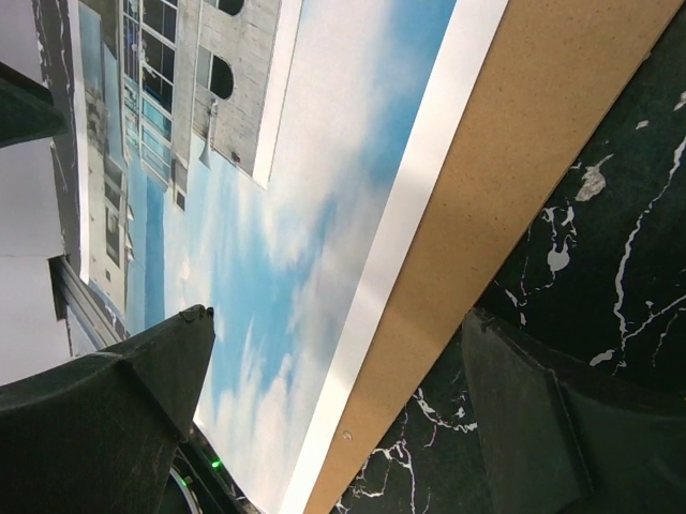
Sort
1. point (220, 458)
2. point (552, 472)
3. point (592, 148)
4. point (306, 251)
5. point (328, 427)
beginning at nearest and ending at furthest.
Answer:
point (552, 472), point (592, 148), point (306, 251), point (328, 427), point (220, 458)

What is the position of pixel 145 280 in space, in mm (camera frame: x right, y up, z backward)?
(-144, -17, -344)

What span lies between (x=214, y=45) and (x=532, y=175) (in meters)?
0.155

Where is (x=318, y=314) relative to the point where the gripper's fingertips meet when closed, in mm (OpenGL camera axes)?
(-8, -6, -53)

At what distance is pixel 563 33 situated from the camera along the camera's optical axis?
10.9 cm

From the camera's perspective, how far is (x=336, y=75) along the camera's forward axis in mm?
162

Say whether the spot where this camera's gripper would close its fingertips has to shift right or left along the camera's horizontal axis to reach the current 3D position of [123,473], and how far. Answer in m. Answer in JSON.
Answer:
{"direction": "left", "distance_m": 0.041}

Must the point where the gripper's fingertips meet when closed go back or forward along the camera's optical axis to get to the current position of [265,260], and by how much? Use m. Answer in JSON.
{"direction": "forward", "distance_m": 0.072}

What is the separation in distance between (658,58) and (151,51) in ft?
0.776

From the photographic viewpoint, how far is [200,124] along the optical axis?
232 mm

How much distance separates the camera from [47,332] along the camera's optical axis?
56.8 cm

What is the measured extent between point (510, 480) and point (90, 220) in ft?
1.302

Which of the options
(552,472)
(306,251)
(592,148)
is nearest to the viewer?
(552,472)

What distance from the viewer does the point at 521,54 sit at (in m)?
0.117

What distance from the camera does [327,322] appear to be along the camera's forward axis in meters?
0.200

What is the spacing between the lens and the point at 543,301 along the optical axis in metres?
0.132

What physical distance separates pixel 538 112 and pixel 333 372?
13.6 cm

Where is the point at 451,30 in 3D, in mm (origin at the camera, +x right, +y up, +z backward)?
(30, 63, -128)

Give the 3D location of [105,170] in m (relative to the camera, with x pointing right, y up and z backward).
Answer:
(-0.172, 0.063, -0.342)

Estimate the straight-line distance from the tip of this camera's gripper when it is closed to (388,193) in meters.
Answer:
0.046

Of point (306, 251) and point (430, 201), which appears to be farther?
point (306, 251)

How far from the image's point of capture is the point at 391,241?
0.534 ft

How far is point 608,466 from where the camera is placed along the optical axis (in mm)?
63

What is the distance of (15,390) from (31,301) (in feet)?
1.764

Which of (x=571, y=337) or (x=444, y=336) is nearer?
(x=571, y=337)

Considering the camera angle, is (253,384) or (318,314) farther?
(253,384)
